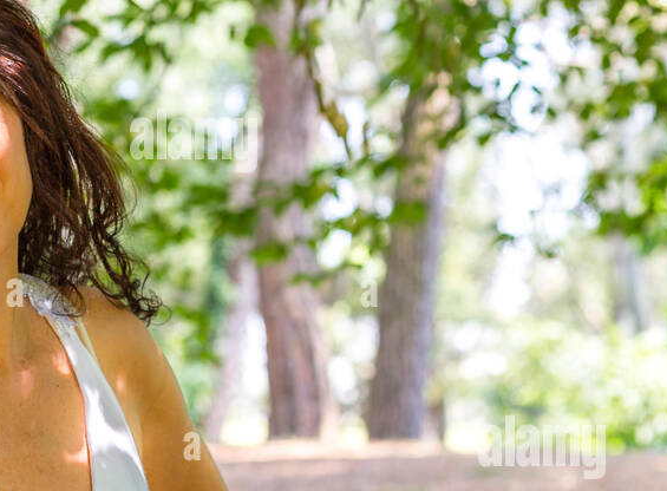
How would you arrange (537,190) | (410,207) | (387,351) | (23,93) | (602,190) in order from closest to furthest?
(23,93)
(410,207)
(602,190)
(537,190)
(387,351)

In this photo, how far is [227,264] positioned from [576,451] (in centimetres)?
1141

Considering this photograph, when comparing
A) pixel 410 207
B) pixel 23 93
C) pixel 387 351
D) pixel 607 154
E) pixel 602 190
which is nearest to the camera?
pixel 23 93

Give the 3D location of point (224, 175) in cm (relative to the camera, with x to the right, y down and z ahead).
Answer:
(-157, -102, 2089)

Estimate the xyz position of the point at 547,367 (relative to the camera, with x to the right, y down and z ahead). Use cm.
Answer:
(302, 173, 2102)

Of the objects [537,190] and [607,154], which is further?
[607,154]

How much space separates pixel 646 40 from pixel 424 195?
4353 mm

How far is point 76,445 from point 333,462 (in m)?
7.35

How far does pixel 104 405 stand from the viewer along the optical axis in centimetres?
225

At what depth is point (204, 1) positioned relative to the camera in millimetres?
5183

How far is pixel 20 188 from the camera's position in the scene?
6.93 feet

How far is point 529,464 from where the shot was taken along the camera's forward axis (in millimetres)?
9420

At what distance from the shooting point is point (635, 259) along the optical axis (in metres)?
28.3

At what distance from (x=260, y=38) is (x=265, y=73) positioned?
8144 millimetres

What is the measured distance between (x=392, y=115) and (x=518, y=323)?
1437cm

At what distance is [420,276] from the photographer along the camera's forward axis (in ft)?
36.7

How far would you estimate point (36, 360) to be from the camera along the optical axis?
2227 millimetres

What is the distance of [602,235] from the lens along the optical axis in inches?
246

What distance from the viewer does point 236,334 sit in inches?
914

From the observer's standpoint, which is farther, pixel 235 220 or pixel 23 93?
pixel 235 220

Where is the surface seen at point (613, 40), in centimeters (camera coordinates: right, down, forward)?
(114, -84, 602)

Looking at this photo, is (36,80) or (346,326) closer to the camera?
(36,80)

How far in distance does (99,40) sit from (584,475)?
502cm
